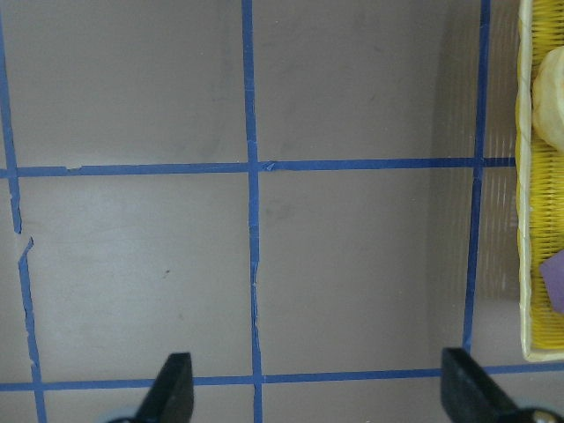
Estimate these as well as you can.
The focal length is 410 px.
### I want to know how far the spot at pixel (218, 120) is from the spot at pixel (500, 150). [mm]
The distance is about 296 millimetres.

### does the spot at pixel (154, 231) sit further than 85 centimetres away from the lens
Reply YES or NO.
NO

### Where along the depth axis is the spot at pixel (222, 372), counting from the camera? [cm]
Roughly 46.1 centimetres.

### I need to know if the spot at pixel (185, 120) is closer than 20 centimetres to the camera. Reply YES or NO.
NO

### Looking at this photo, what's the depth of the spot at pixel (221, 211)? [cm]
Its depth is about 43.0 centimetres.

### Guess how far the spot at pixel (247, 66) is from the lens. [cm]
40.7 centimetres.

